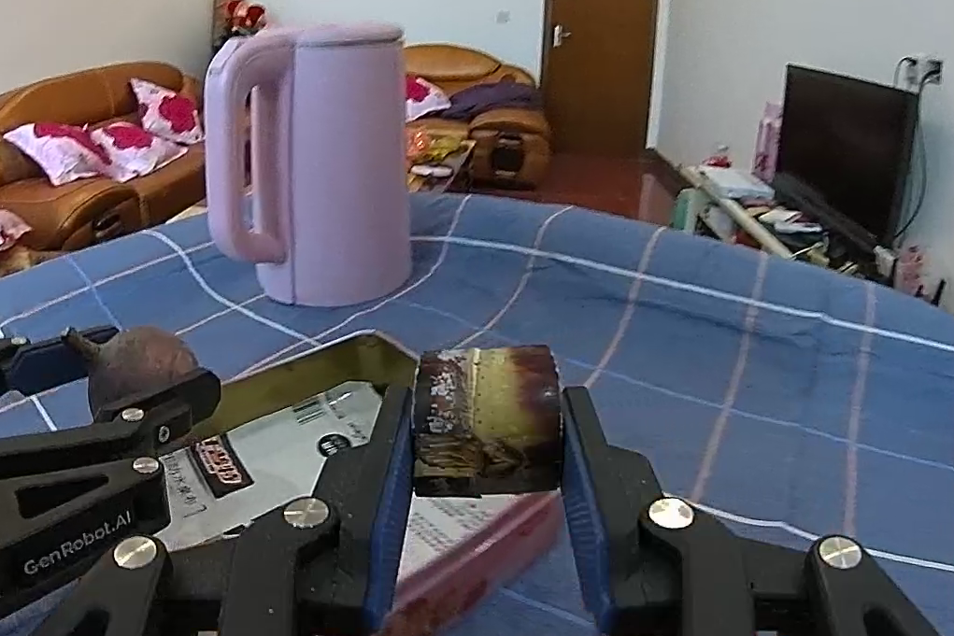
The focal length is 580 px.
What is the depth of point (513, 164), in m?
3.312
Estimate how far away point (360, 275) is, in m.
0.450
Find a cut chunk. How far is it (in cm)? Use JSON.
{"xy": [487, 420], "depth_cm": 10.4}
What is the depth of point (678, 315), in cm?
39.5
